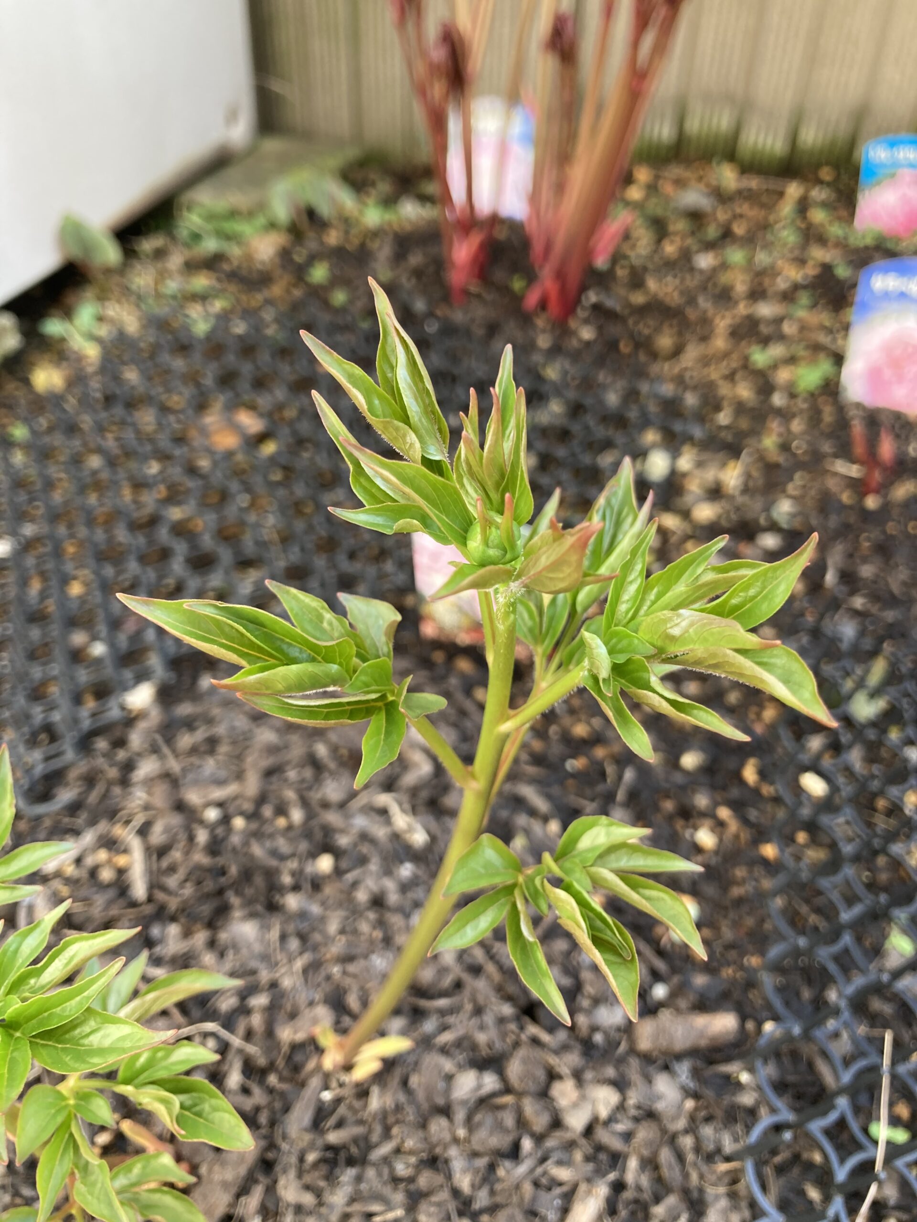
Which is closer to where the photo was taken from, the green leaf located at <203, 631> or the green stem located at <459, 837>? The green leaf.
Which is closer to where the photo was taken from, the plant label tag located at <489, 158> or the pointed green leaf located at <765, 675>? The pointed green leaf.
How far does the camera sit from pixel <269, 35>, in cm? ~119.5 cm.
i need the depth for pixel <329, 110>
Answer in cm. ~123.3 cm.
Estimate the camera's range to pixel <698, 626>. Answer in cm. ~36.4 cm.
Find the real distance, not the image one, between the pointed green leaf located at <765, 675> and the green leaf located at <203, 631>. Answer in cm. ~16.2 cm.
